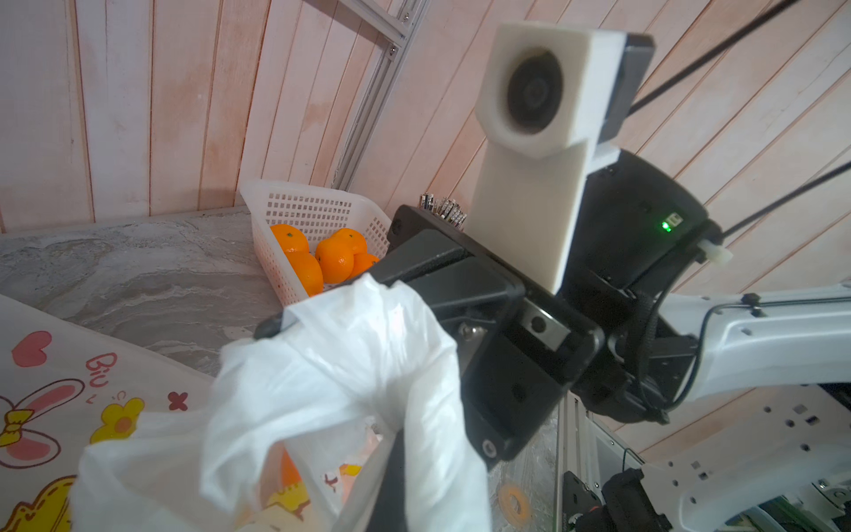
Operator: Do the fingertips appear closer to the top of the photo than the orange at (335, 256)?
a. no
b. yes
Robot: a
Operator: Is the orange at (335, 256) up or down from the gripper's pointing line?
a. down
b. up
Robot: a
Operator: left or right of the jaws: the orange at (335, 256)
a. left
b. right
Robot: a
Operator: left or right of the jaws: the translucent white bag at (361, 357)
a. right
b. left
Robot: b
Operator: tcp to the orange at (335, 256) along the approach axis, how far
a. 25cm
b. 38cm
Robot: b
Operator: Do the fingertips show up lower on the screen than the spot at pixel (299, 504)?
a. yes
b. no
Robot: b
